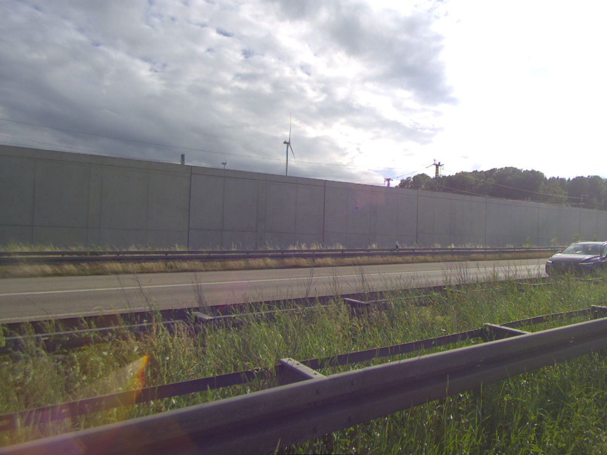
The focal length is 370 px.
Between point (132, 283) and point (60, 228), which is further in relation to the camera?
point (60, 228)

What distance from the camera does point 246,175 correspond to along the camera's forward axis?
84.5ft

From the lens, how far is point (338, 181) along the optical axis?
2952cm

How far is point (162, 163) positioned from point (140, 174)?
1.43 metres

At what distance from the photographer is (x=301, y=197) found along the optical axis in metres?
27.8

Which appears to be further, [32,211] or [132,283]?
[32,211]

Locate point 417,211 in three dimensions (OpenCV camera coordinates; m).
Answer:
(10.44, -1.40, 33.76)

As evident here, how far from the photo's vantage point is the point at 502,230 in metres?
40.1

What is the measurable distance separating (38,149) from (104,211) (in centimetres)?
426

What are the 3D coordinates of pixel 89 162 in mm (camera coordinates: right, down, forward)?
(-11829, -3435, 21266)

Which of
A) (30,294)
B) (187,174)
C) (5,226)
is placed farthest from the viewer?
(187,174)

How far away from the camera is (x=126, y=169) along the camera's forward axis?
22169 mm

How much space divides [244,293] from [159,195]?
1542cm

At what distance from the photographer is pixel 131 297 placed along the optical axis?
9259 mm

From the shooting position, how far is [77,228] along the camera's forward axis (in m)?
21.0

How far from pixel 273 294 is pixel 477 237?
34000 millimetres

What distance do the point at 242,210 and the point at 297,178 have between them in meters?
4.84

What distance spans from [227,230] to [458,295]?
21.3 meters

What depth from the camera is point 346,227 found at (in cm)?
2982

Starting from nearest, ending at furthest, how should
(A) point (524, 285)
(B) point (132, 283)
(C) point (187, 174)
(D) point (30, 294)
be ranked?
(A) point (524, 285), (D) point (30, 294), (B) point (132, 283), (C) point (187, 174)

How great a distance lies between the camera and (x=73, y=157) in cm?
2092

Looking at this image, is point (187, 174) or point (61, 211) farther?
point (187, 174)

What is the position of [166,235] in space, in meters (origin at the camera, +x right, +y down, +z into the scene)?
(-8.33, 0.46, 23.21)
